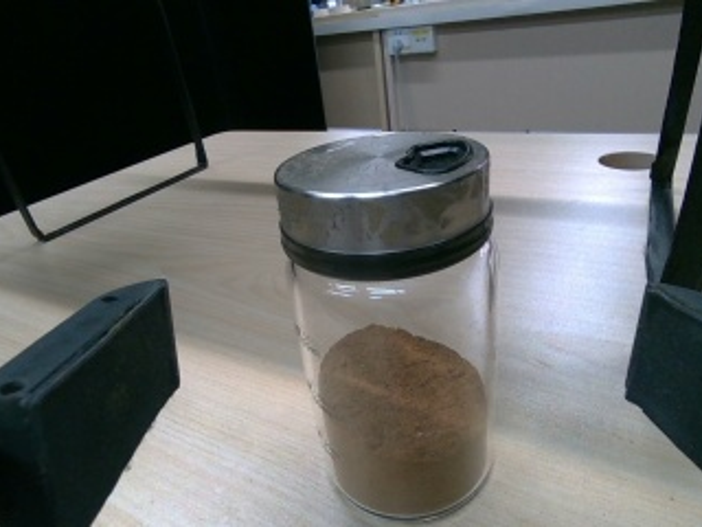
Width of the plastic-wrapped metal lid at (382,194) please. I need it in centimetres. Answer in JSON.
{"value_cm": 5.0}

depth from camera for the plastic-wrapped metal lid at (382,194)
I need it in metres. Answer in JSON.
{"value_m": 0.102}

